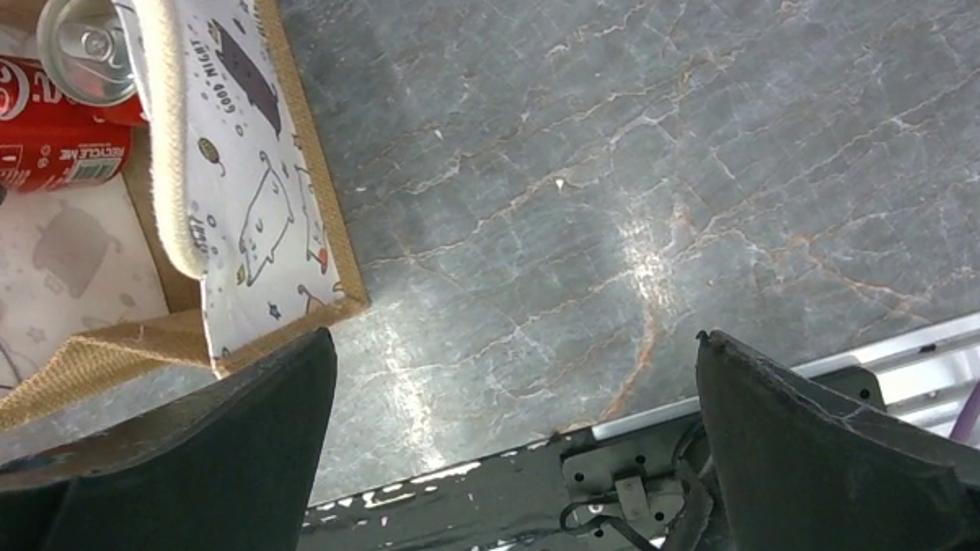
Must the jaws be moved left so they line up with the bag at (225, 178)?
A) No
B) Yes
B
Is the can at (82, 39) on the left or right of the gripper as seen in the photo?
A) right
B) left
B
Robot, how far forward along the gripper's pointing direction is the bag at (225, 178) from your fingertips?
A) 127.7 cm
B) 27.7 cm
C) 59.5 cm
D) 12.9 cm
D
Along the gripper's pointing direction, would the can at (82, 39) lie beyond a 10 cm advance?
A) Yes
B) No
A
